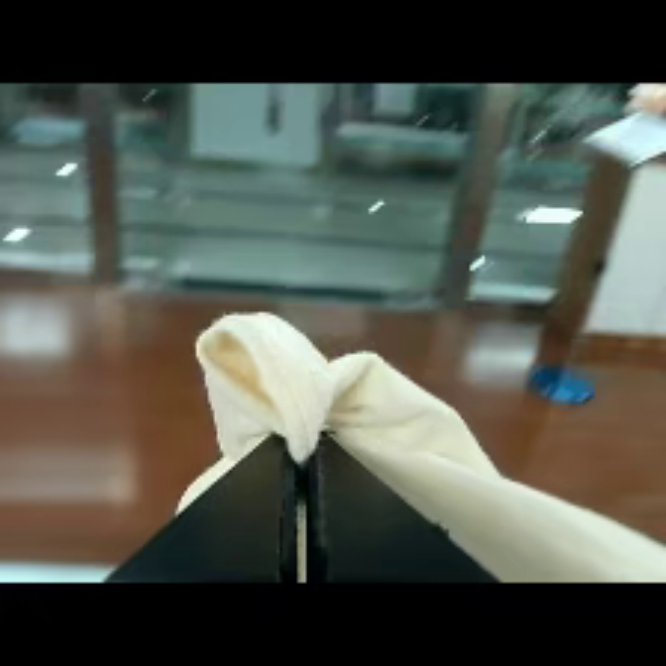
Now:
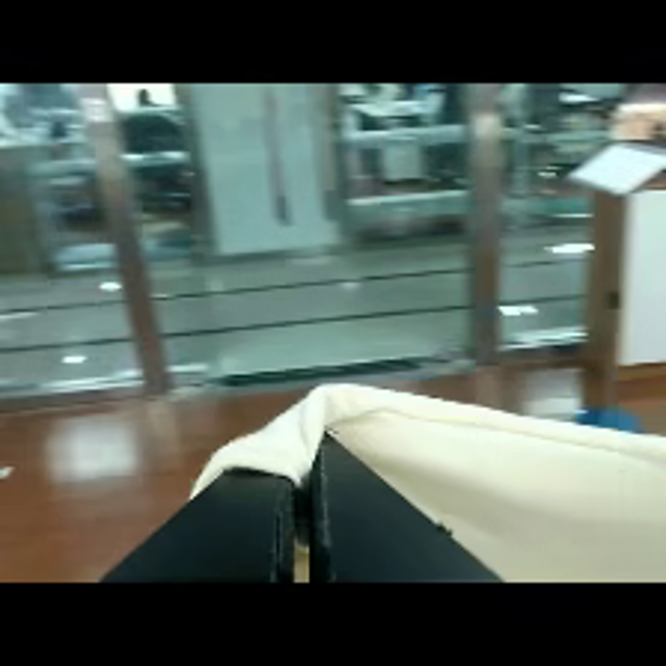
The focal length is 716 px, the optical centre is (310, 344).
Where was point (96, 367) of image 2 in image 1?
[42, 247]
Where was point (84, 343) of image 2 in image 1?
[33, 221]
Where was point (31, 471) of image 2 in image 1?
out of view
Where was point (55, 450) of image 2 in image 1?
out of view
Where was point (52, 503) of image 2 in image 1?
out of view
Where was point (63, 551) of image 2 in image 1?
out of view
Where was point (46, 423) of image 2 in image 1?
out of view
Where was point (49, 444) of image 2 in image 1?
out of view
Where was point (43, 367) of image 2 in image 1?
out of view
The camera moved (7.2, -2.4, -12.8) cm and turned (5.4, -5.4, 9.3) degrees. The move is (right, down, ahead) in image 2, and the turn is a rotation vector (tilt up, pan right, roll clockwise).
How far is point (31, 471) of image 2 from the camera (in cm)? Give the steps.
Same point in image 1: out of view, so can't triangulate
Estimated depth: about 137.6 cm
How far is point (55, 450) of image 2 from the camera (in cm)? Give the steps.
Same point in image 1: out of view, so can't triangulate
Estimated depth: about 144.3 cm
